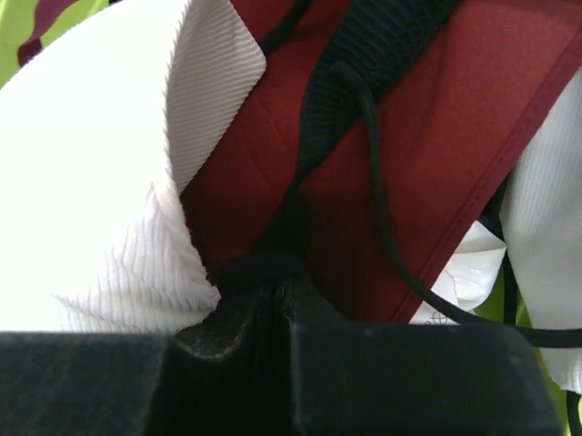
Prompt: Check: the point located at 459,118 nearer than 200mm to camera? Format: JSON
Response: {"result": true}

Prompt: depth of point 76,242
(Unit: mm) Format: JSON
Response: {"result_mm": 79}

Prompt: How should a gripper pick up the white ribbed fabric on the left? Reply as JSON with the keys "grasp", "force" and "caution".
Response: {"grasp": "pinch a raised fold or edge", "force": "gentle", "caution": "avoid catching the neighbouring red fabric or black strap"}

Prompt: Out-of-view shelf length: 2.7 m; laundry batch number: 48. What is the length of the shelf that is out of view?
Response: The out-of-view shelf is 2.7 m long.

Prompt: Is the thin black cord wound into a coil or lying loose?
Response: Lying loose

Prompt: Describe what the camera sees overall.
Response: The view is a close-up of red fabric with a dark strap and a thin black cord across it. White ribbed fabric lies to the left and right, with bits of lime green showing behind. Dark gripper parts fill the bottom edge.

